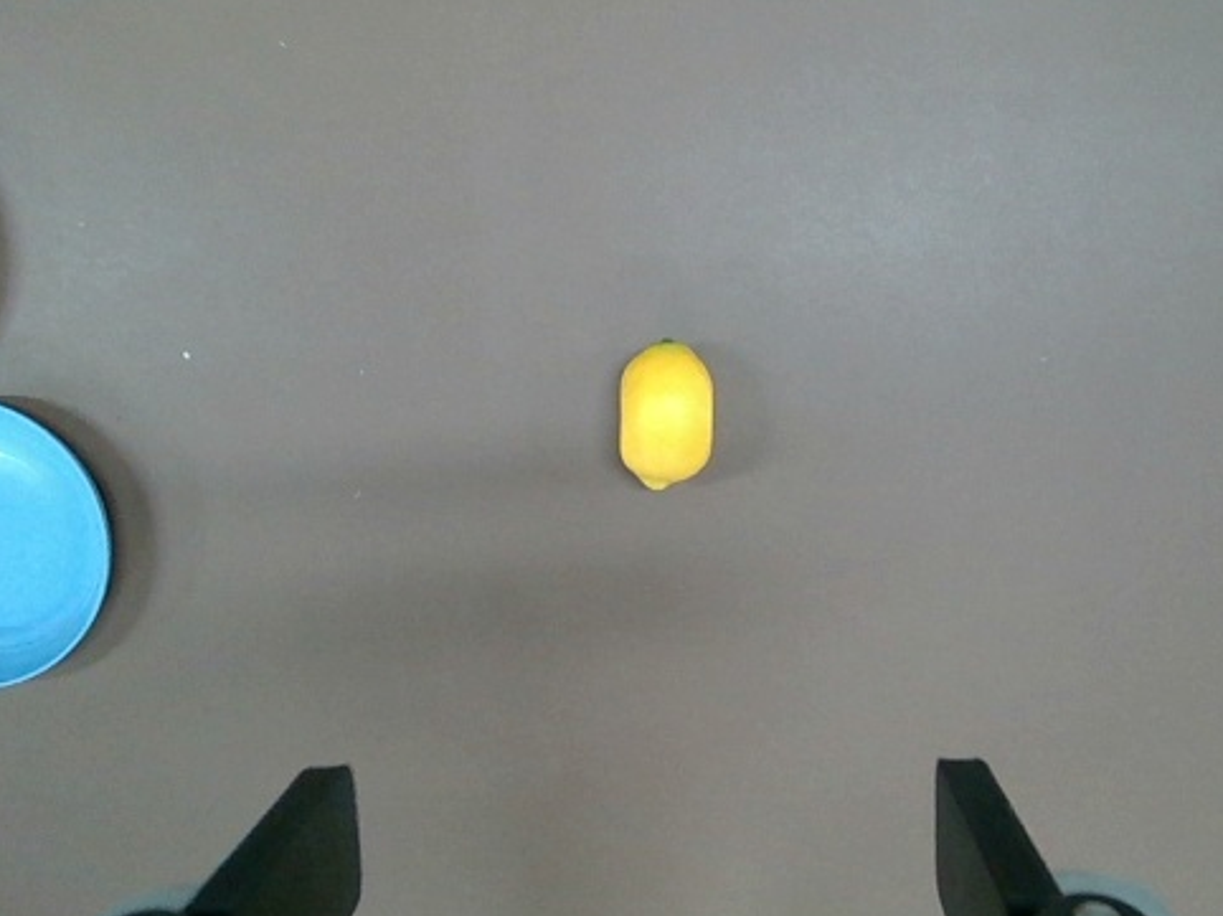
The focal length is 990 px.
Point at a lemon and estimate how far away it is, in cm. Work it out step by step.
Position in the image: (668, 379)
Edges: (666, 341), (666, 485)
Apparent size = 485 − 341 = 144 px
Actual size ≈ 8.8 cm
Depth = focal length × actual size ÷ apparent size = 990 × 8.8 ÷ 144 = 60.5 cm
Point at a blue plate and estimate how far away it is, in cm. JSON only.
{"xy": [3, 546], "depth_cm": 65.4}
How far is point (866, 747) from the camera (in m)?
0.663
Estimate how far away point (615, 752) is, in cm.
67.0
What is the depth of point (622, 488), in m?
0.647
